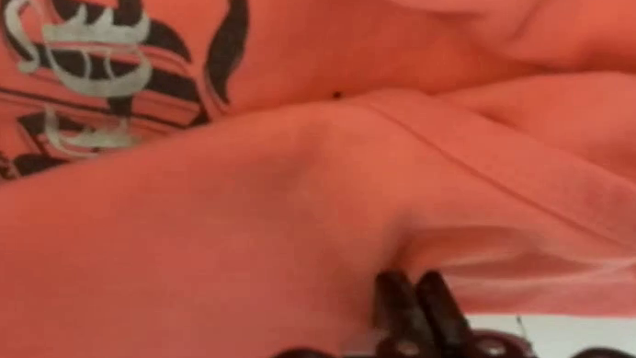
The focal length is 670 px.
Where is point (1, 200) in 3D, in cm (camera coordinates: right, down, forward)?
(-7.6, 0.5, 15.7)

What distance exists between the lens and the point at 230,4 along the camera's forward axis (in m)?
0.151

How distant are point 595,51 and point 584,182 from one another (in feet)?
0.102

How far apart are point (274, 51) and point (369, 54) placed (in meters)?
0.023

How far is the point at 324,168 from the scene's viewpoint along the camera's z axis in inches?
6.29

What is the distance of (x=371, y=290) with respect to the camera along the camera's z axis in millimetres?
167

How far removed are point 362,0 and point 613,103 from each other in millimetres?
62

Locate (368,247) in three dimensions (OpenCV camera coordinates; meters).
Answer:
(0.012, 0.017, 0.164)

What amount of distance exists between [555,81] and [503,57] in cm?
1.3

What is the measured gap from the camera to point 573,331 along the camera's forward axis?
0.215 metres

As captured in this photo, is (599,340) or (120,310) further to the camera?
(599,340)

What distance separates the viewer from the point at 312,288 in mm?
168

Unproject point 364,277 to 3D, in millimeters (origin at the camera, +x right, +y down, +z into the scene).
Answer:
(11, 25, 167)

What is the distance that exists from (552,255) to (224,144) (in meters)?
0.083

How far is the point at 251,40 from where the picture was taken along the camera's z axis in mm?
155

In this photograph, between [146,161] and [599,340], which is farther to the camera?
[599,340]

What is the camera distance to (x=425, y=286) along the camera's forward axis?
15.7 cm

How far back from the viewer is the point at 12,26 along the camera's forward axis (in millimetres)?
147

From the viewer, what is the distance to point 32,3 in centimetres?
14.6

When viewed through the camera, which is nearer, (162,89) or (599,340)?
(162,89)

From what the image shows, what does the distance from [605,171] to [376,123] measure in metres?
0.052
